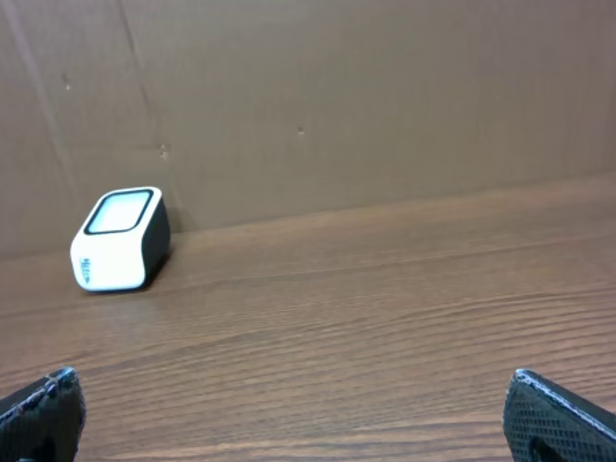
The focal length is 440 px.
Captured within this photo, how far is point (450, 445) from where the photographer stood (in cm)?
27.7

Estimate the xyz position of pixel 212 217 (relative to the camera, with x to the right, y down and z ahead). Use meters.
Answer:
(-0.142, -0.020, 0.641)

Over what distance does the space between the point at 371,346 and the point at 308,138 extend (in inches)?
12.72

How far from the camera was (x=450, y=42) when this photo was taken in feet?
1.801

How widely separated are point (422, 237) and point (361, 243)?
7.2 centimetres

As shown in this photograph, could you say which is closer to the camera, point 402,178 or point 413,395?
point 413,395

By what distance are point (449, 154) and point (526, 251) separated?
0.635 ft

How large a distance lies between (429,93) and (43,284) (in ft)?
1.841

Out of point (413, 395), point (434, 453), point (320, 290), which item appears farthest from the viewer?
point (320, 290)

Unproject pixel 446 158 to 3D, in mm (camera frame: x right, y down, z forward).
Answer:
(191, -101, 612)

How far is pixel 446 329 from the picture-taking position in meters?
0.375

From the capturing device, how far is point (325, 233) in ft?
1.884

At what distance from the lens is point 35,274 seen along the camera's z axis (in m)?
0.587

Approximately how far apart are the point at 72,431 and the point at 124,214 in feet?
1.547

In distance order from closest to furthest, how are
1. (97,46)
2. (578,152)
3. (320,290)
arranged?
(320,290)
(97,46)
(578,152)

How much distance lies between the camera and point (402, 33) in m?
0.543

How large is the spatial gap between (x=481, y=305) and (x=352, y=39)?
0.353 metres

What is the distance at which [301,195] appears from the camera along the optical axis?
63.0 centimetres

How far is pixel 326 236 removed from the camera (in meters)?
0.565

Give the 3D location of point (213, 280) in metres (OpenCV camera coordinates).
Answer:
(-0.110, 0.058, 0.504)

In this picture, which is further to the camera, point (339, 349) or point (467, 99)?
point (467, 99)

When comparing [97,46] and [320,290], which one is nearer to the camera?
[320,290]

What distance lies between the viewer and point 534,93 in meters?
0.578
